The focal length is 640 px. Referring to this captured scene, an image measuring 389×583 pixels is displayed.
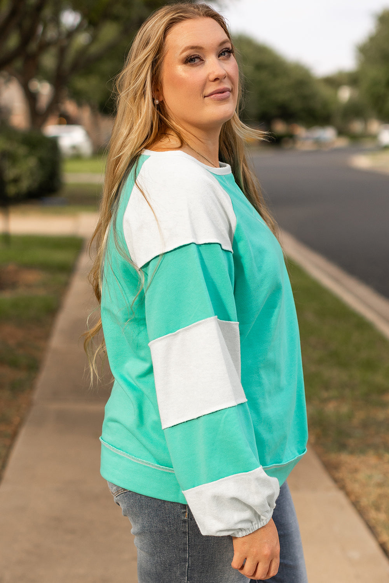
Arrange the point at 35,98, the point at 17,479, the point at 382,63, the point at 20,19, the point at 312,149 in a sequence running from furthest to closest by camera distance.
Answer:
the point at 312,149 → the point at 382,63 → the point at 35,98 → the point at 20,19 → the point at 17,479

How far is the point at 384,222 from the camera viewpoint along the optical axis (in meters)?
12.9

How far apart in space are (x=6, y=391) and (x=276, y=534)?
3380 millimetres

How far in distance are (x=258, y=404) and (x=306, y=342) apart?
4221 mm

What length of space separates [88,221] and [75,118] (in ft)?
182

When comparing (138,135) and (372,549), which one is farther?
(372,549)

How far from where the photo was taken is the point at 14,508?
2.95 meters

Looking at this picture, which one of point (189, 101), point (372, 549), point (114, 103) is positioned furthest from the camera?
point (372, 549)

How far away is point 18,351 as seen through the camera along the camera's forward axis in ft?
16.6

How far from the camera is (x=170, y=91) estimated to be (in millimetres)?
1372

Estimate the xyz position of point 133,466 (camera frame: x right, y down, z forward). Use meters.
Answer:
(-0.13, 0.37, 1.35)

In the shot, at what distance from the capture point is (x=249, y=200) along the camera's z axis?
5.78ft

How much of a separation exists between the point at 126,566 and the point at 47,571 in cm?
31

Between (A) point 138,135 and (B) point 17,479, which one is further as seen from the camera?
(B) point 17,479

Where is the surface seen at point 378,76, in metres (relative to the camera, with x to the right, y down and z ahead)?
(10.11, -11.80, 35.03)

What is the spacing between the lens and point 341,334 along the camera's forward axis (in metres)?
5.70

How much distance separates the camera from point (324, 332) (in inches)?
227

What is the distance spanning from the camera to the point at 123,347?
4.54 ft

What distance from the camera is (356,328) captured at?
5.91 metres

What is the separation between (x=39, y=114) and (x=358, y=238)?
41.1ft

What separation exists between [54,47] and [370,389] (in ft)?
58.4

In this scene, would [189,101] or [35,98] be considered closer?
[189,101]

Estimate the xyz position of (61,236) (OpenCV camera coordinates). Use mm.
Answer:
(-2288, -937, 10961)
